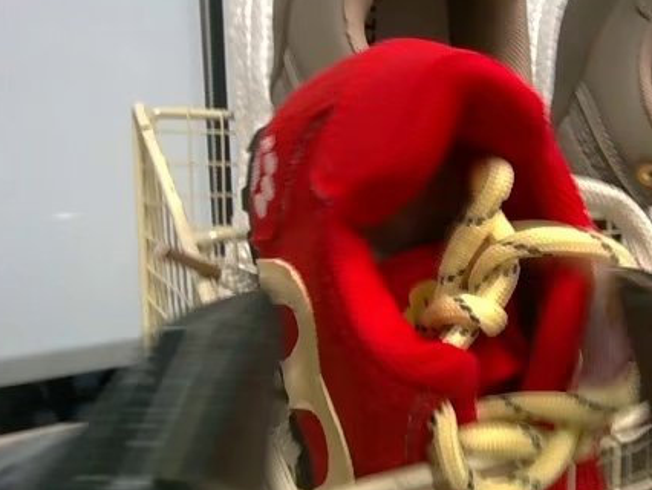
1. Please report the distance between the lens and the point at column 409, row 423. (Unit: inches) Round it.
The camera is 4 in from the point at column 409, row 423.
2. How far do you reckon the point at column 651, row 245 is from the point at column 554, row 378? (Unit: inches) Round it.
They're about 4 in apart.
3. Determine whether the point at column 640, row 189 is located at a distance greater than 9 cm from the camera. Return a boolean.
True
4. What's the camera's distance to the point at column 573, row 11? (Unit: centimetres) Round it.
Approximately 24 cm.
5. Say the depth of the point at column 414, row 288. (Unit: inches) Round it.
Around 4 in.
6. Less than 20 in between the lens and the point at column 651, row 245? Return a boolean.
True
